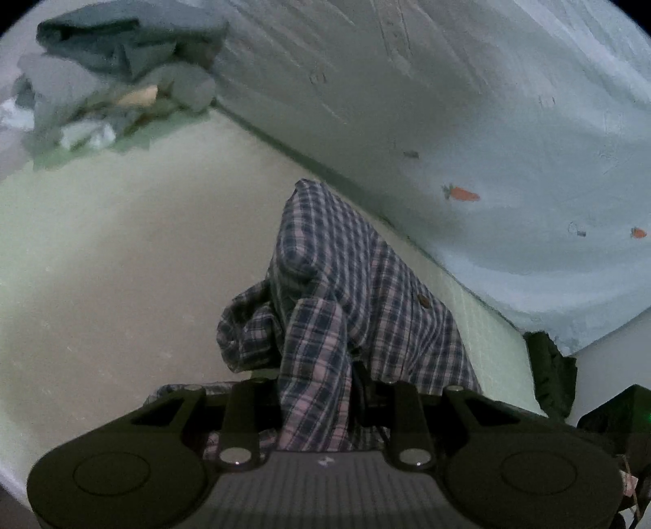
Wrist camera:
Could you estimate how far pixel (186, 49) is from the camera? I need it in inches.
12 inches
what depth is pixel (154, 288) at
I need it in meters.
0.27 meters
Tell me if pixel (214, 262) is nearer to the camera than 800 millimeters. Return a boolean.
True
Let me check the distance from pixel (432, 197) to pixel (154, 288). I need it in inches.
17 inches
